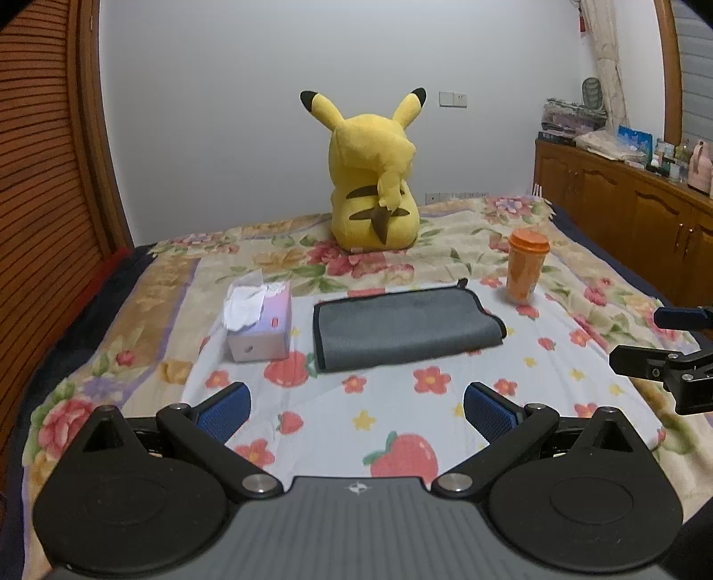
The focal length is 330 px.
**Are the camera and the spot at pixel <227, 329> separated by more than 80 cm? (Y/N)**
N

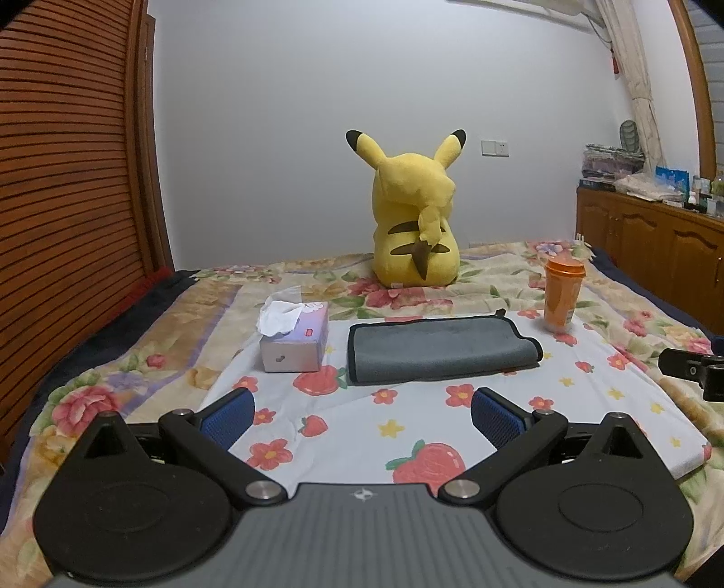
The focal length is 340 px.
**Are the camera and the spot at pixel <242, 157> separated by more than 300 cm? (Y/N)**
N

